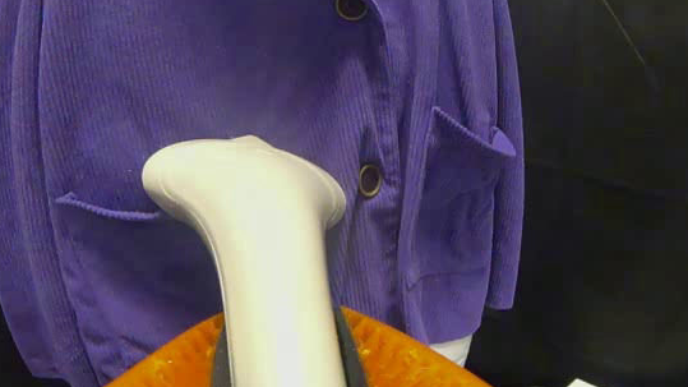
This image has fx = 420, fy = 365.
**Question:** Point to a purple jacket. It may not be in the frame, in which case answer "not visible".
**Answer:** (x=201, y=41)

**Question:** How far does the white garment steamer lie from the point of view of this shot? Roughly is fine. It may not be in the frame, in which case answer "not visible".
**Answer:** roughly 13 cm

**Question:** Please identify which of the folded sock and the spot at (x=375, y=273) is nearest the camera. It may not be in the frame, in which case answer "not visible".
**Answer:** not visible

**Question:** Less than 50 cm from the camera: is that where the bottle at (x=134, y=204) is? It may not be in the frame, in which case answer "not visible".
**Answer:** not visible

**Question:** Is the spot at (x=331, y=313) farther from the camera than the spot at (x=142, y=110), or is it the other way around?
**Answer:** the spot at (x=142, y=110)

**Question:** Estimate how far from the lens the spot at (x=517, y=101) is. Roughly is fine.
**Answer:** roughly 34 cm

